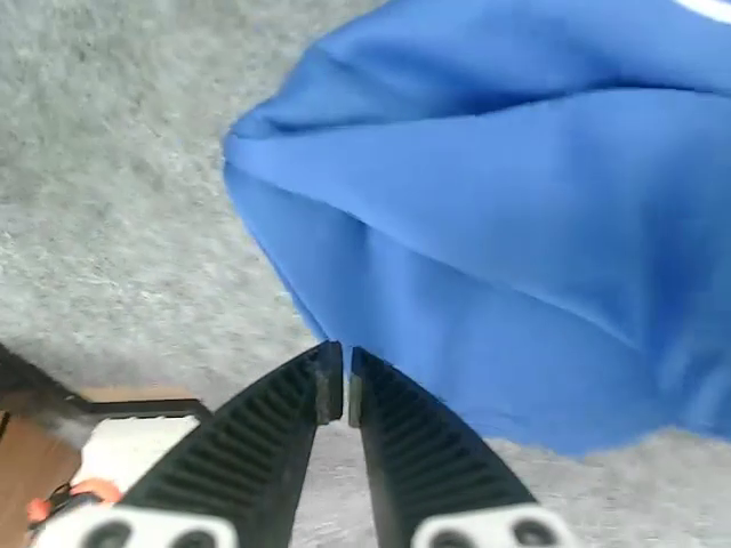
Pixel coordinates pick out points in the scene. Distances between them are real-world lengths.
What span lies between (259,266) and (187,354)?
6.3 cm

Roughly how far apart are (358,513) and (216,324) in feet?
0.45

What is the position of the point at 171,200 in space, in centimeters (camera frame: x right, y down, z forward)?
(-7.2, -2.6, 18.0)

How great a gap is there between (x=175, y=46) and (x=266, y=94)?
0.095 ft

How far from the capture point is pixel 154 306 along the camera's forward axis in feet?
0.69

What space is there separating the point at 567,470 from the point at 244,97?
20.8 centimetres

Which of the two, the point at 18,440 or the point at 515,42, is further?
the point at 18,440

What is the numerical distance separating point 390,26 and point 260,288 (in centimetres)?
10.8

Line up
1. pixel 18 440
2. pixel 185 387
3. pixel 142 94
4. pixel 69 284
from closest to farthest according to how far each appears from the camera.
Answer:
pixel 142 94, pixel 69 284, pixel 185 387, pixel 18 440

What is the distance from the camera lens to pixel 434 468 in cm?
9.0

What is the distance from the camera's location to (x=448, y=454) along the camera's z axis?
0.09m

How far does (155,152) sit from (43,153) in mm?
41

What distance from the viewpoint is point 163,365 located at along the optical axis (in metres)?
0.23

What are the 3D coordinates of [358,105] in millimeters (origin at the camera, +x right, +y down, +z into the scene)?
(-5, -44, 135)

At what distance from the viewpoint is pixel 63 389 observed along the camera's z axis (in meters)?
0.25

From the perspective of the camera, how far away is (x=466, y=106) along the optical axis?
138 mm

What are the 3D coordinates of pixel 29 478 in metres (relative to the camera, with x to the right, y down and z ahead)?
(-0.192, 0.113, 0.283)

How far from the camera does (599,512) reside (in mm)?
253

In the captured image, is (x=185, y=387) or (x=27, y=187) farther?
(x=185, y=387)

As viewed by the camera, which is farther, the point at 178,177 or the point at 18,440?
the point at 18,440

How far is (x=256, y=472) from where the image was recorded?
0.09 metres

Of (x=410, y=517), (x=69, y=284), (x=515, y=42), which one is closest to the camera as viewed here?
(x=410, y=517)

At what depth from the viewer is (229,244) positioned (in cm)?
18.8
